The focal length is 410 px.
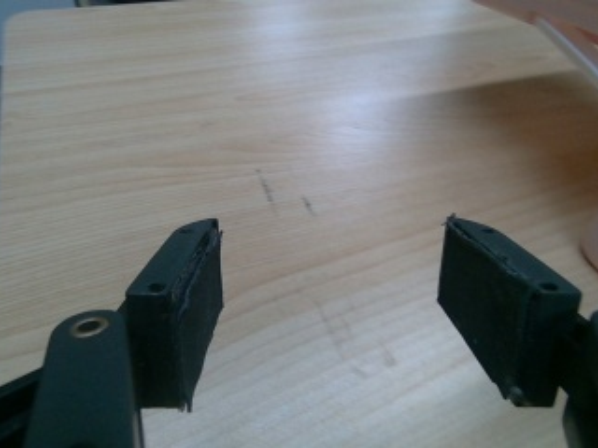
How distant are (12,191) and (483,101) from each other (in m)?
0.36

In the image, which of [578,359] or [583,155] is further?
[583,155]

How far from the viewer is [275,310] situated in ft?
0.67

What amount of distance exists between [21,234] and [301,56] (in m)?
0.27

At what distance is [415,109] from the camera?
33.1 cm

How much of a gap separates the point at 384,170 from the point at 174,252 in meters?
0.22

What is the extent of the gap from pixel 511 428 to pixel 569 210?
16.0 centimetres

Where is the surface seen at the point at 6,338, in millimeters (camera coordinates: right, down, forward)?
(-133, 52, 180)

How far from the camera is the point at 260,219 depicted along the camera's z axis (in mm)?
240

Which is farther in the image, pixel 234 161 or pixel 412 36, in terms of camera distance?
pixel 412 36

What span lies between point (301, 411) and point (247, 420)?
0.076 ft

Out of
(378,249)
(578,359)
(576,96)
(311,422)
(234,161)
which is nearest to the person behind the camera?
(578,359)

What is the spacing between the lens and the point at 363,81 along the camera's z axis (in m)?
0.35

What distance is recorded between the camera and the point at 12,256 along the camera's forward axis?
20.7 cm

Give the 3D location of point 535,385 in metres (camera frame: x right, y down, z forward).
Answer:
(0.043, 0.030, 0.074)

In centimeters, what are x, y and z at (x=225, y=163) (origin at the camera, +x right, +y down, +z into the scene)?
(-4.9, -4.0, 26.8)

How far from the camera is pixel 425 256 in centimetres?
23.4

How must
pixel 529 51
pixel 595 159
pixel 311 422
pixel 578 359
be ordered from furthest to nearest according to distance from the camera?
pixel 529 51, pixel 595 159, pixel 311 422, pixel 578 359

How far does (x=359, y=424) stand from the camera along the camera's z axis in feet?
0.57

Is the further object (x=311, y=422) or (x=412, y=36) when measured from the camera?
(x=412, y=36)

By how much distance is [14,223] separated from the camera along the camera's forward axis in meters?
0.22

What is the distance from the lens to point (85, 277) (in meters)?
0.20

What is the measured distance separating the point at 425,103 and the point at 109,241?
26.4 cm
